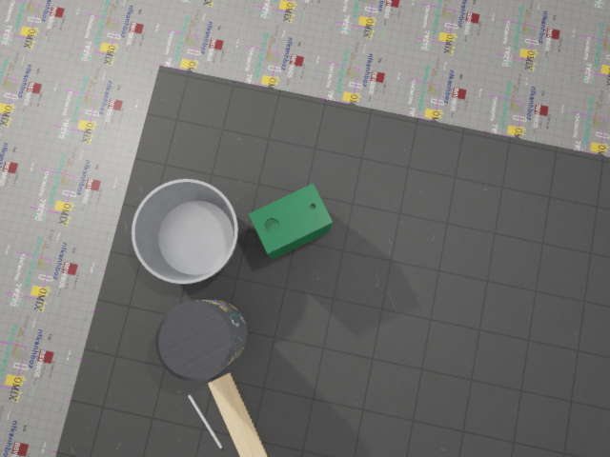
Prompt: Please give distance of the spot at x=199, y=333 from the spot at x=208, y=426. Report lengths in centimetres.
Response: 15.1 centimeters

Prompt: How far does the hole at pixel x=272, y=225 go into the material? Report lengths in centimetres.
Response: 0.4 centimeters

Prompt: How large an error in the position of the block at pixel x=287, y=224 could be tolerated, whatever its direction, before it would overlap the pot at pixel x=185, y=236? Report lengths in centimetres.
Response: 1.4 centimeters

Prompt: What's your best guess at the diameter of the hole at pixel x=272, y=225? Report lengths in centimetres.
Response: 1.5 centimeters

